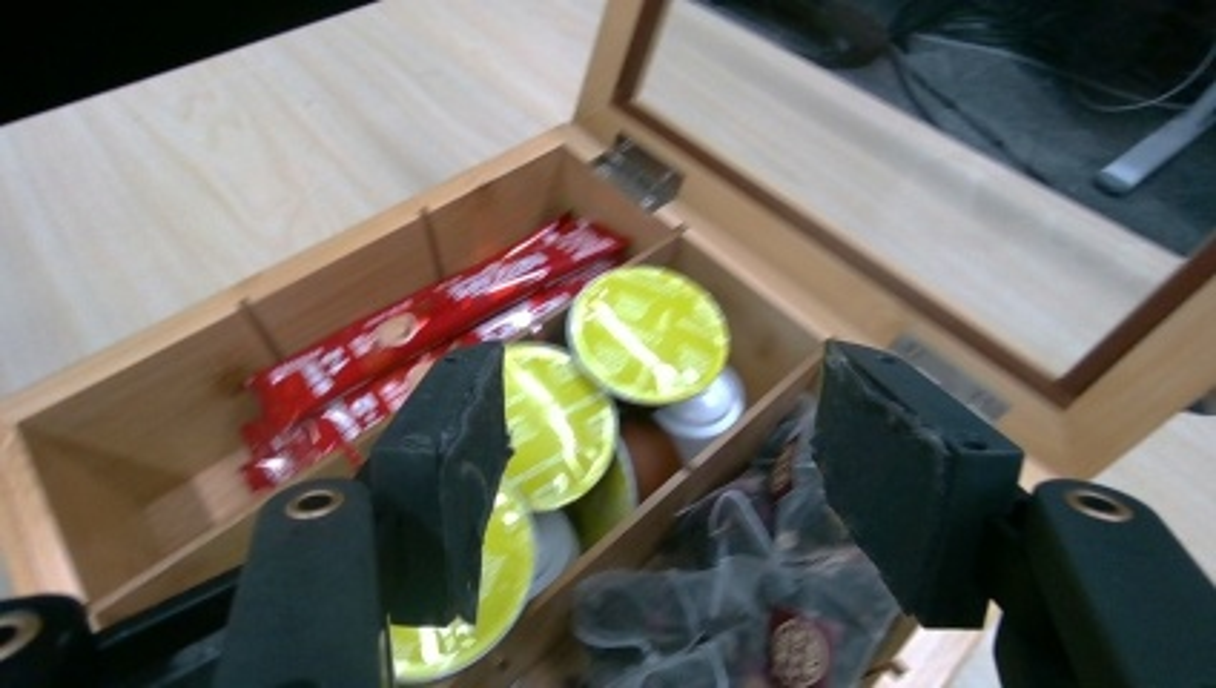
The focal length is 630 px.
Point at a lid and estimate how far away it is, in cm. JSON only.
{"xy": [560, 408], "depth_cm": 19.2}
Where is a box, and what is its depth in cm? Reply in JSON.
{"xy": [127, 508], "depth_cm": 21.4}
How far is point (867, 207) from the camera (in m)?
0.360
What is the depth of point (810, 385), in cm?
20.9
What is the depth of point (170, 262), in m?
0.314
